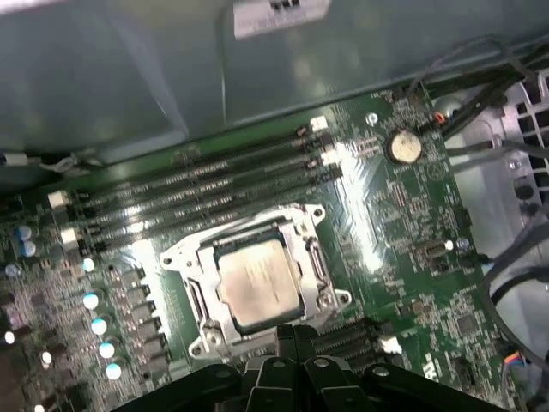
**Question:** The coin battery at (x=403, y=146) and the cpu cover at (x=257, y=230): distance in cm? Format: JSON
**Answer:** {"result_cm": 10.5}

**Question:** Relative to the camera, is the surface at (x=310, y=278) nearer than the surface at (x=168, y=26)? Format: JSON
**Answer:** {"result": false}

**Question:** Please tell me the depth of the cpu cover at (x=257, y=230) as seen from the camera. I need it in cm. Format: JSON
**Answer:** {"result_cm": 20.2}

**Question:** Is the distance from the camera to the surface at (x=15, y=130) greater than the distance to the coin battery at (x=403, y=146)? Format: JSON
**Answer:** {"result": false}

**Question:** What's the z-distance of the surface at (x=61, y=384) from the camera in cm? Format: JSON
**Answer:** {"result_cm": 19.0}

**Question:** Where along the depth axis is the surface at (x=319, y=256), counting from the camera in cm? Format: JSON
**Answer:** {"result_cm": 20.5}

